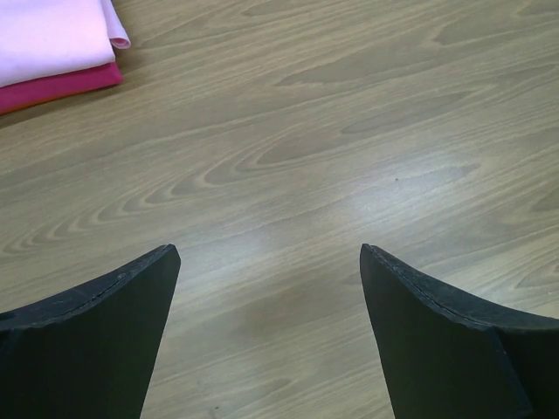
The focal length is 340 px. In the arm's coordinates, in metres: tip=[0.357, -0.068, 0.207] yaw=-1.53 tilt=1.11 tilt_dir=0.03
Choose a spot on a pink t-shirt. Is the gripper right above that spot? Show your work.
Pink t-shirt: at (48, 36)
Spot straight below the gripper: (272, 272)
Error right in the picture ≈ -0.192 m
Error up in the picture ≈ 0.197 m
Picture right, in the arm's axes = (cos(yaw), sin(yaw)) = (cos(-1.53), sin(-1.53)) = (0.041, -0.999)
Picture up, in the arm's axes = (-sin(yaw), cos(yaw)) = (0.999, 0.041)
Move = error right × picture right + error up × picture up = -0.192 × (0.041, -0.999) + 0.197 × (0.999, 0.041) = (0.189, 0.200) m
New position = tip + move = (0.357, -0.068) + (0.189, 0.200) = (0.546, 0.132) m
Length of the move = √(0.189² + 0.200²) = 0.275 m
Lined up (within 0.02 m)? 0.275 ≥ 0.02, so no
